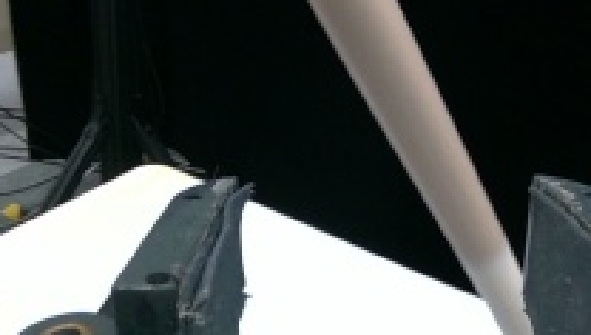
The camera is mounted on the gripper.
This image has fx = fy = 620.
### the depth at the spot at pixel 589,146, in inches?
41.2 inches

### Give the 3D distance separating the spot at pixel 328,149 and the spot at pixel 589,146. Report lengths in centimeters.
53.1 centimeters

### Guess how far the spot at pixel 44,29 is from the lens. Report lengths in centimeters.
143.7 centimeters

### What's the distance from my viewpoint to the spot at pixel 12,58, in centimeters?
181.4 centimeters

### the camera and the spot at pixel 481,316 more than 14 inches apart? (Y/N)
Y

